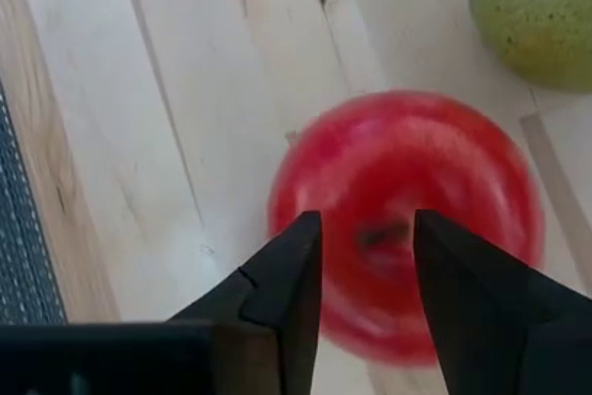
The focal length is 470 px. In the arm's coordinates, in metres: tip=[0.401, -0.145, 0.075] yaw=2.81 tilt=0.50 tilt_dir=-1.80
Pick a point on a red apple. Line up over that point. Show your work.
Red apple: at (401, 153)
Going straight down, the gripper lands at: (365, 230)
Offset right in the image ≈ 0.010 m
Offset up in the image ≈ 0.020 m
Image right, in the arm's axes = (cos(yaw), sin(yaw)) = (cos(2.81), sin(2.81)) = (-0.946, 0.326)
Image up, in the arm's axes = (-sin(yaw), cos(yaw)) = (-0.326, -0.946)
Move = offset right × image right + offset up × image up = 0.010 × (-0.946, 0.326) + 0.020 × (-0.326, -0.946) = (-0.016, -0.016) m
Target = tip + move = (0.401, -0.145) + (-0.016, -0.016) = (0.385, -0.161) m
Length of the move = √((-0.016)² + (-0.016)²) = 0.023 m
Lined up before moving (within 0.02 m)? 0.023 ≥ 0.02, so no
